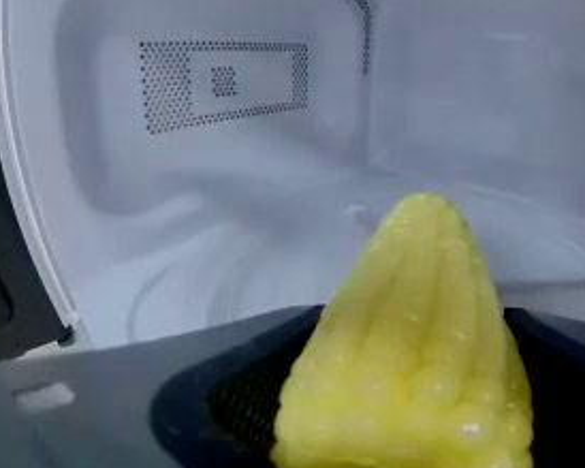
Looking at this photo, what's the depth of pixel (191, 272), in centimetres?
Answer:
about 19.4 cm
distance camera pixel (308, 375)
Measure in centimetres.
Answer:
about 7.9 cm
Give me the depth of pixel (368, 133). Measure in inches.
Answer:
about 12.7 in
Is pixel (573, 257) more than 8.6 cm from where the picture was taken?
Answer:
yep
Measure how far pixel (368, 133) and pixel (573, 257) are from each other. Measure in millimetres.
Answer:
about 233 mm
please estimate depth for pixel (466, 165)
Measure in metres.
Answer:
about 0.248 m
